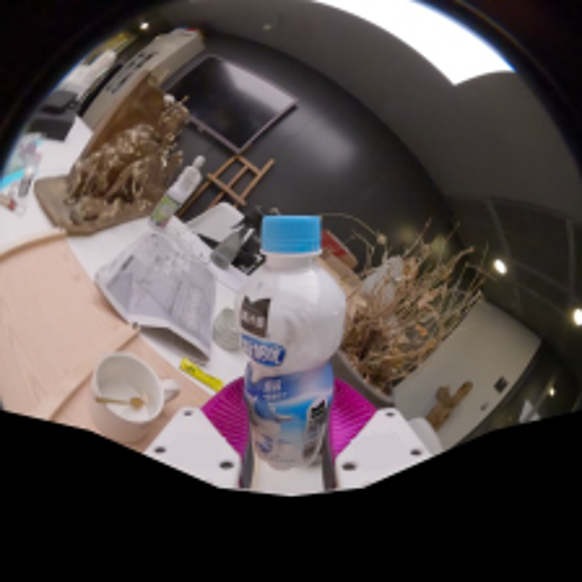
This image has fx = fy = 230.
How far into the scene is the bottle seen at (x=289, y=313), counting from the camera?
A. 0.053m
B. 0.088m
B
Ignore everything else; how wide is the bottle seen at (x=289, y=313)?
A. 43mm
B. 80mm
A
